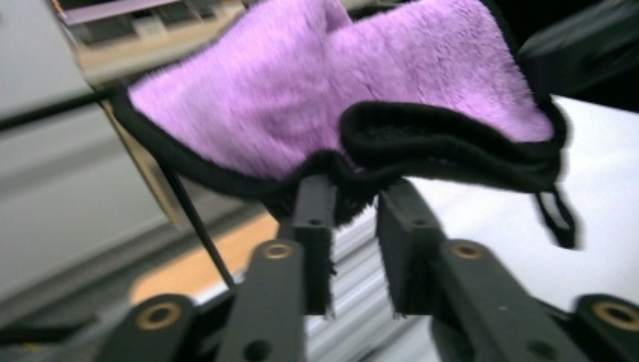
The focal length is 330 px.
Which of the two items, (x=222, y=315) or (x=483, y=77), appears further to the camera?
(x=483, y=77)

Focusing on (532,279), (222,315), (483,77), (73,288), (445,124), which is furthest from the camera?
(73,288)

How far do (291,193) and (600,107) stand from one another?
70.7 centimetres

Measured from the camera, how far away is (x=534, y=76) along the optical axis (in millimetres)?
135

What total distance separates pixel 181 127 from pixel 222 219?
1430 mm

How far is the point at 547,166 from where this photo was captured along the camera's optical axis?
12.0cm

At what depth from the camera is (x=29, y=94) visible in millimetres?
972

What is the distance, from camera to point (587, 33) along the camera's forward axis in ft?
0.438

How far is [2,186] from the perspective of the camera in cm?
103.9

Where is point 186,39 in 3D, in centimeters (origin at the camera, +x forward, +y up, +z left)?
(114.7, 49.8, 47.2)

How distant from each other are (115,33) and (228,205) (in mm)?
833

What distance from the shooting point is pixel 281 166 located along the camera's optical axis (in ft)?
0.407

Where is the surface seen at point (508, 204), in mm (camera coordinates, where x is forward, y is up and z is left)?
(431, -31, -250)

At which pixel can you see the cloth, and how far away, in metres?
(324, 83), 0.138 metres

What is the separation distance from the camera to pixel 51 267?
122.0cm

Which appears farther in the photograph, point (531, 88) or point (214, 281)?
point (214, 281)

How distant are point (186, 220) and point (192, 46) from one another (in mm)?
754

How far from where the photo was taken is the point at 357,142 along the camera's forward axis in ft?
0.387
